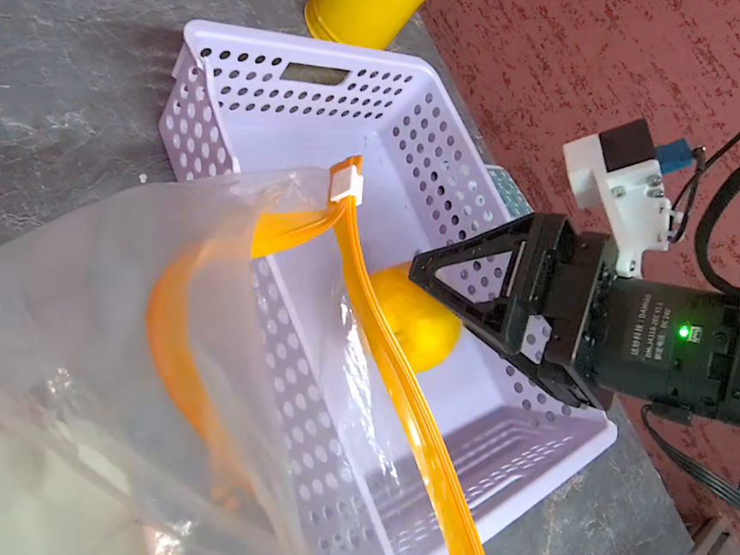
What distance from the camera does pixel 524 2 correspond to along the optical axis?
0.738m

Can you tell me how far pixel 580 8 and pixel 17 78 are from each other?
60.0 cm

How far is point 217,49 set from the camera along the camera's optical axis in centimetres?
38.1

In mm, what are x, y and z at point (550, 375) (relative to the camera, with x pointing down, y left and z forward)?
(47, -90, 301)

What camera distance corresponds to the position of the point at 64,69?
38.7 centimetres

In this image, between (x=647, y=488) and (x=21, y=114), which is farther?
(x=647, y=488)

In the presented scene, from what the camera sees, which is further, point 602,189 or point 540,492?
point 540,492

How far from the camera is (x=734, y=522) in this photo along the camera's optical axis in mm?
647

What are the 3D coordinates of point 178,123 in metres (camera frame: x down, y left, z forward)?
(-0.099, 0.133, 0.388)

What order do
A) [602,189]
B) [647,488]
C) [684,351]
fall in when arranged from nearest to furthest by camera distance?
[684,351], [602,189], [647,488]

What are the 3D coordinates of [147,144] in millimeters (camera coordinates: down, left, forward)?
(-89, 161, 404)

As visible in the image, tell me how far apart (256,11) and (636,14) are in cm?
41.1

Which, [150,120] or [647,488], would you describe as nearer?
[150,120]

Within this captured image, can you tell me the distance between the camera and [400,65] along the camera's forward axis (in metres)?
0.503

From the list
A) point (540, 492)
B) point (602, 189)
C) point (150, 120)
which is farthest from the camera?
point (150, 120)

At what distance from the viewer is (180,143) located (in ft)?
1.278

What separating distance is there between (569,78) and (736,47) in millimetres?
167

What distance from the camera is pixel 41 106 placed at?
1.190ft

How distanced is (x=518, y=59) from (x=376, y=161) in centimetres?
30.7

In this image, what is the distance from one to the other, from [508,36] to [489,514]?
59.9cm

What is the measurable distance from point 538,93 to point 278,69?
0.418m

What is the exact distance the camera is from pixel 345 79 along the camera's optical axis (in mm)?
485

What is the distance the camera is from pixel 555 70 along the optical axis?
2.363 feet
